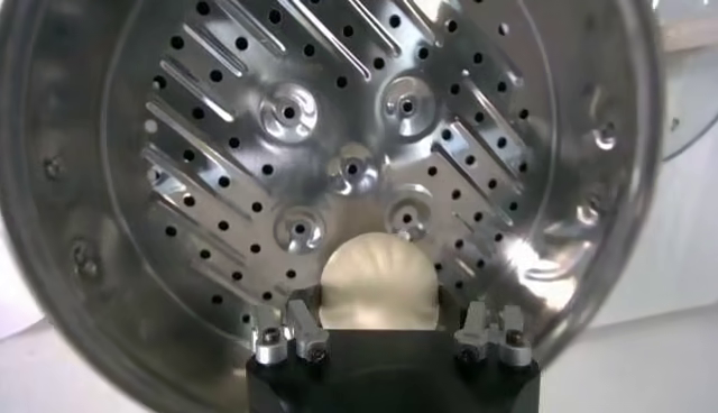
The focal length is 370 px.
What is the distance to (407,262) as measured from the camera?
23.4cm

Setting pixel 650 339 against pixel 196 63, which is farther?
pixel 650 339

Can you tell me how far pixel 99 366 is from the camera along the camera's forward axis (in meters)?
0.162

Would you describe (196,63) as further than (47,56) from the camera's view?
Yes

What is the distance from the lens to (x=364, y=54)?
0.693ft

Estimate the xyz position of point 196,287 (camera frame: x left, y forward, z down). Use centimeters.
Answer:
(10.7, 23.5, 5.1)

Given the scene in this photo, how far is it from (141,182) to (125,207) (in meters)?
0.016

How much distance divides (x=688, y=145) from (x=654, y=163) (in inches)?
14.03

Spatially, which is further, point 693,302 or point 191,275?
point 693,302

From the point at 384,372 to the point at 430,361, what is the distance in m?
0.020

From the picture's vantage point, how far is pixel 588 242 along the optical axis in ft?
0.718

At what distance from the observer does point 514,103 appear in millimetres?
236

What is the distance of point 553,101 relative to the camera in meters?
0.236

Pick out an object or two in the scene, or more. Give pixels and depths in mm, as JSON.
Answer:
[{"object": "perforated floor", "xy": [224, 168], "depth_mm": 217}]

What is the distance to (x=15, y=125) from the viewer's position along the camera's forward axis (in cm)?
13.6

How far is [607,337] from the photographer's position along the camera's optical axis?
489 mm

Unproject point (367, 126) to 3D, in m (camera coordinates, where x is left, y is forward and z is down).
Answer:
(-0.003, 0.224, -0.050)
